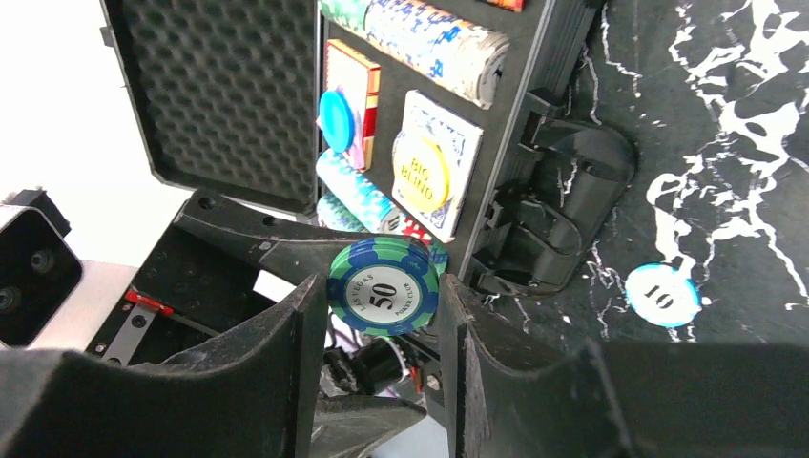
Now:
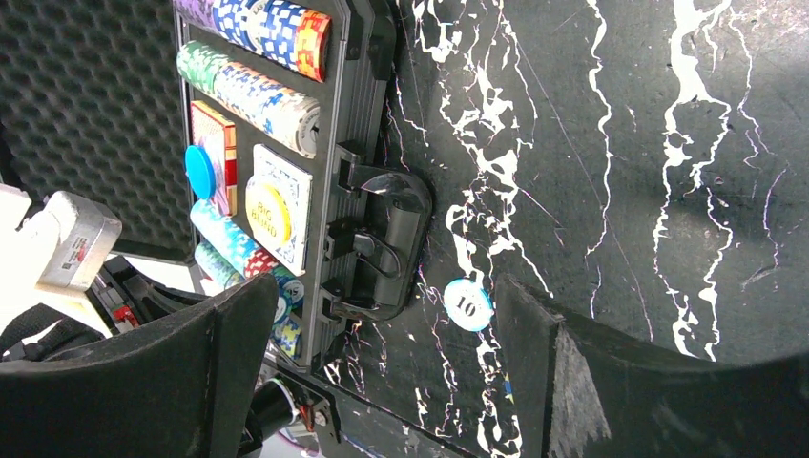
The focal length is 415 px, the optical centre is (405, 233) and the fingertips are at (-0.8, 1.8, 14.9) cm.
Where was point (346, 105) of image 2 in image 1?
[549, 41]
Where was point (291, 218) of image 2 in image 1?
[450, 179]
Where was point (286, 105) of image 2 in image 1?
[466, 42]
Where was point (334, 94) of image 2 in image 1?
[537, 27]
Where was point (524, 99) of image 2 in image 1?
out of view
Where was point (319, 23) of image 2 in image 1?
out of view
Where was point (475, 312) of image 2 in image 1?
[671, 305]
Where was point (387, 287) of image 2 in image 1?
[554, 264]
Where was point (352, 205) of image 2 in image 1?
[522, 166]
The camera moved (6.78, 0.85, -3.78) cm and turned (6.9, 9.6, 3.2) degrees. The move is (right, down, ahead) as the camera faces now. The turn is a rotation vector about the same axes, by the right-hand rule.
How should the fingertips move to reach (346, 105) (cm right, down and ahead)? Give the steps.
Match in image 1: (549, 41)
Lens distortion: small
Without the rotation = (549, 41) rotated by (-6.9, -9.6, -3.2) degrees = (461, 100)
Disparity in x = 461 − 346 = 115 px
Pixels from centre = 461 − 405 = 56 px
Depth = (focal length × move right − pixels from centre × move ahead) ÷ disparity = (415 × 6.78 − 56 × (-3.78)) ÷ 115 = (2813.7 − (-211.68)) ÷ 115 = 3025.38 ÷ 115 = 26.3 cm
Right of the camera = (x − centre x) × depth ÷ focal length = (346 − 405) × 26.3 ÷ 415 = -3.7 cm
Down from the camera = (y − centre y) × depth ÷ focal length = (105 − 233) × 26.3 ÷ 415 = -8.1 cm
From the fingertips = (right, down, depth) − fingertips = (-3.7, -8.1, 26.3) − (-0.8, 1.8, 14.9) = (-2.9, -9.9, 11.4) cm
Between the fingers? no
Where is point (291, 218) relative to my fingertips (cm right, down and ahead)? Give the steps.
Match in image 1: (450, 179)
Lens distortion: small
Without the rotation = (450, 179) rotated by (-6.9, -9.6, -3.2) degrees = (378, 229)
Disparity in x = 378 − 291 = 87 px
Pixels from centre = 378 − 405 = -27 px
Depth = (focal length × move right − pixels from centre × move ahead) ÷ disparity = (415 × 6.78 − (-27) × (-3.78)) ÷ 87 = (2813.7 − 102.06) ÷ 87 = 2711.64 ÷ 87 = 31.2 cm
Right of the camera = (x − centre x) × depth ÷ focal length = (291 − 405) × 31.2 ÷ 415 = -8.6 cm
Down from the camera = (y − centre y) × depth ÷ focal length = (218 − 233) × 31.2 ÷ 415 = -1.1 cm
From the fingertips = (right, down, depth) − fingertips = (-8.6, -1.1, 31.2) − (-0.8, 1.8, 14.9) = (-7.8, -2.9, 16.3) cm
Between the fingers? no
